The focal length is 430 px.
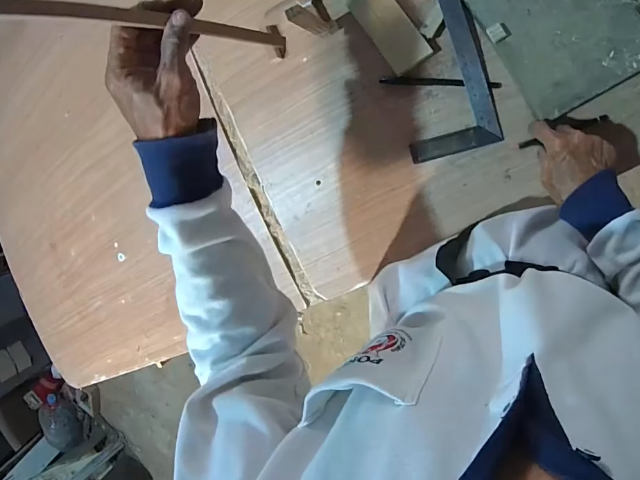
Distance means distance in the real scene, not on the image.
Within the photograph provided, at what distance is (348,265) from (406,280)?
157 mm

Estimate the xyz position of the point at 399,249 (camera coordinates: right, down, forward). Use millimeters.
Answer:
(104, 13, 553)

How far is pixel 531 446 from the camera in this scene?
0.529 feet

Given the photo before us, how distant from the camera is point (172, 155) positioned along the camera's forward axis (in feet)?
1.028

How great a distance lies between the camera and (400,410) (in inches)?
8.98

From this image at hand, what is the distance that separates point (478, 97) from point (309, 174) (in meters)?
0.241

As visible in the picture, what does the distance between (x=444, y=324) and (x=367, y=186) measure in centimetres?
26.9

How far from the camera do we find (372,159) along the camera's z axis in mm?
535

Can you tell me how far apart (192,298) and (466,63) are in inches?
15.67

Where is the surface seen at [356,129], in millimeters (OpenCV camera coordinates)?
(45, -141, 533)

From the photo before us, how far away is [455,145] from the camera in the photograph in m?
0.495

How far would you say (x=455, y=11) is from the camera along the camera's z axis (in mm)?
441

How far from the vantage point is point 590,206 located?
1.219 ft

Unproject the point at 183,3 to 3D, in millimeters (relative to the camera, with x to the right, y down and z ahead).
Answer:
(-122, -192, 304)

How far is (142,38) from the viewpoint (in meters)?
0.290

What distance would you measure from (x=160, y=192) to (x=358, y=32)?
13.07 inches

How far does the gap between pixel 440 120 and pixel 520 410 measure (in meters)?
0.396

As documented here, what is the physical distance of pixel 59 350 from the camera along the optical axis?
886 millimetres
